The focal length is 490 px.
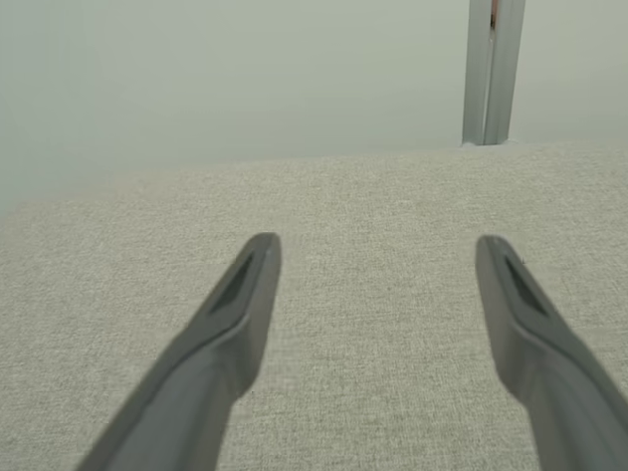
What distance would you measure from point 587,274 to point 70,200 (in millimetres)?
413

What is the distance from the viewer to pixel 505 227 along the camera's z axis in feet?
1.042

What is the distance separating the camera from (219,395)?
75mm

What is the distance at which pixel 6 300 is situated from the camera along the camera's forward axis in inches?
13.00

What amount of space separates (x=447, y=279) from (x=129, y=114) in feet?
2.054

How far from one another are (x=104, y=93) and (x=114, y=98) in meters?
0.016

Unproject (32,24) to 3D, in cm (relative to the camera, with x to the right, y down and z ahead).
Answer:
(-38.4, -28.9, 68.7)

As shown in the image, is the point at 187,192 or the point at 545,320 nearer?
the point at 545,320

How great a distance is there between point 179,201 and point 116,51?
0.410m

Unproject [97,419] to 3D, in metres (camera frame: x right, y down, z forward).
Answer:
(-0.101, 0.086, 0.238)

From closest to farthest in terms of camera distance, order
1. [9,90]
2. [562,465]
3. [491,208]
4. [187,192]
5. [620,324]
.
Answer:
[562,465] < [620,324] < [491,208] < [187,192] < [9,90]

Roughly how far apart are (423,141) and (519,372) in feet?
2.348

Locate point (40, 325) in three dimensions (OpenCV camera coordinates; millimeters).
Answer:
(-160, 53, 300)

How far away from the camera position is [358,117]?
2.440 feet

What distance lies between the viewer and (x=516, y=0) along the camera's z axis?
63.8cm

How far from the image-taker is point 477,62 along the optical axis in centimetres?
68.9

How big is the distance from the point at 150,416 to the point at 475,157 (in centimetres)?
41.0

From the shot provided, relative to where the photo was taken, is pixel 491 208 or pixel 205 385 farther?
pixel 491 208

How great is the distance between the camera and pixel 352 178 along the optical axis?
1.344ft

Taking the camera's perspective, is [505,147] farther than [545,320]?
Yes

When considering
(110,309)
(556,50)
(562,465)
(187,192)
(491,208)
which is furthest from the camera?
(556,50)

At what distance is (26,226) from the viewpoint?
1.375ft

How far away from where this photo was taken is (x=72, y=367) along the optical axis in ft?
0.881
